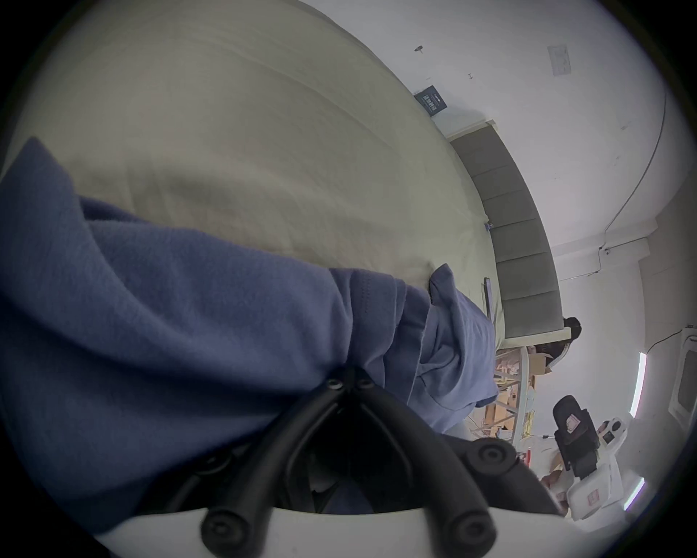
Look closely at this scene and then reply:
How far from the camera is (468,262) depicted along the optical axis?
443 millimetres

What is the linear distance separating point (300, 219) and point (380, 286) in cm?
6.0

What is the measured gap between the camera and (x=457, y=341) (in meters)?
0.161

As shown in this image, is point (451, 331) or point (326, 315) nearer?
point (326, 315)

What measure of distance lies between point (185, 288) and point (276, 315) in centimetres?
4.0

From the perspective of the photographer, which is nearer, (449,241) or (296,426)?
(296,426)

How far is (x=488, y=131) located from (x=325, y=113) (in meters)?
1.231

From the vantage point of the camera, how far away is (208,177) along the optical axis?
0.076 metres

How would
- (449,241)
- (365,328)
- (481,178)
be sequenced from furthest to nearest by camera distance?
(481,178) → (449,241) → (365,328)

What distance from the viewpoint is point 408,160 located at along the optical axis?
10.79 inches

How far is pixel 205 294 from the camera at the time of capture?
2.74 inches

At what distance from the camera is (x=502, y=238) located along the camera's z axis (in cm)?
74.2

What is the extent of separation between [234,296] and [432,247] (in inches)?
10.31

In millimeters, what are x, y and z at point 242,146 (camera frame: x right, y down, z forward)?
(-60, -74, 90)

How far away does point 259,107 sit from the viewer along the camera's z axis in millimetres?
99

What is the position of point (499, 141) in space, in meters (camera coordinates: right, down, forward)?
(0.808, -0.740, 0.744)

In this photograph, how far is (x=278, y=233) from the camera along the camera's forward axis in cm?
10.3

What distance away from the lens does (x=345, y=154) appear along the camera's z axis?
0.158 m

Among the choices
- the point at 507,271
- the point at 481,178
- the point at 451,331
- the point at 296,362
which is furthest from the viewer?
the point at 481,178

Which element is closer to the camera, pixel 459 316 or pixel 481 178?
pixel 459 316

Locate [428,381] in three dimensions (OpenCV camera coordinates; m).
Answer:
(0.063, 0.080, 0.142)

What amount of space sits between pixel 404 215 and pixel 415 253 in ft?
0.143

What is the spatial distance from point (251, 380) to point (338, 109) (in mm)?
239
